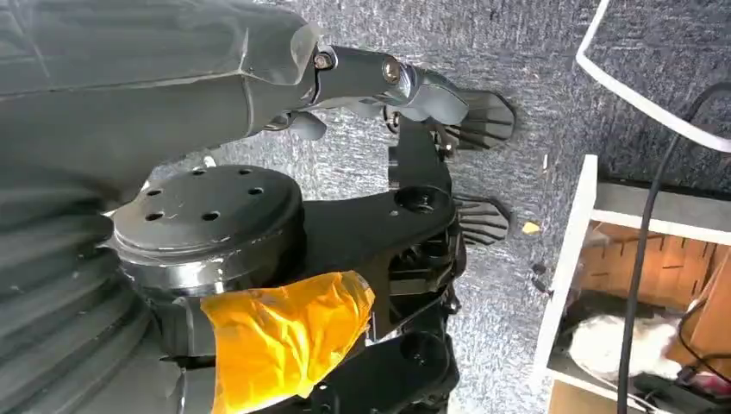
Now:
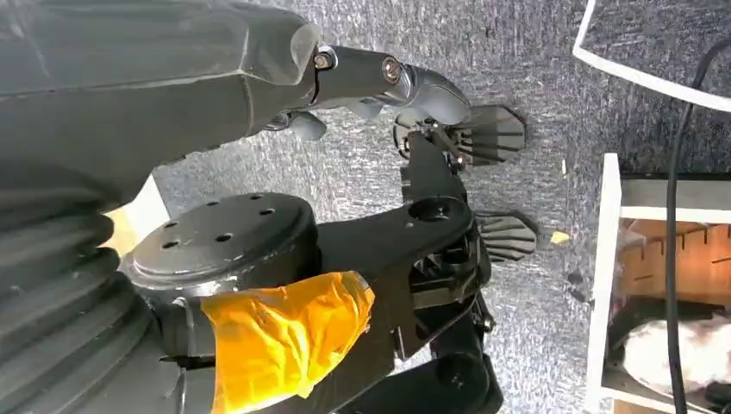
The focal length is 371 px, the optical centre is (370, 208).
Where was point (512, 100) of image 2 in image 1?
[506, 89]
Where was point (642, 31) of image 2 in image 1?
[643, 38]
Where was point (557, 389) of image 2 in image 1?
[506, 364]
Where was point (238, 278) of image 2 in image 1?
[224, 260]
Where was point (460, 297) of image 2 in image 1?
[435, 287]
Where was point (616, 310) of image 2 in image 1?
[571, 302]
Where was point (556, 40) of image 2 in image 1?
[558, 34]
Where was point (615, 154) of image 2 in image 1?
[595, 157]
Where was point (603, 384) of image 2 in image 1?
[549, 365]
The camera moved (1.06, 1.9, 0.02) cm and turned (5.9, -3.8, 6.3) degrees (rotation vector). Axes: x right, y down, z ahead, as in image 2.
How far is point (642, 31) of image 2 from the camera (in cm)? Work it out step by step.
In image 1: (643, 38)
Lens distortion: small
Without the rotation = (643, 38) rotated by (-5.9, 3.8, -6.3) degrees = (650, 45)
Parallax in y = 45 - 31 = 14 px
Pixels from centre = 45 - 208 = -163 px
Depth = (focal length × move down - pixels from centre × move ahead) / parallax = (371 × 1.9 - (-163) × 0.02) / 14 = (704.9 - (-3.26)) / 14 = 708.16 / 14 = 50.6 cm
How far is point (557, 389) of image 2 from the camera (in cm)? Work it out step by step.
In image 1: (506, 364)
Lens distortion: small
Without the rotation = (506, 364) rotated by (-5.9, 3.8, -6.3) degrees = (562, 398)
Parallax in y = 398 - 389 = 9 px, too small to triangulate
Depth by eye ≈ 86.7 cm
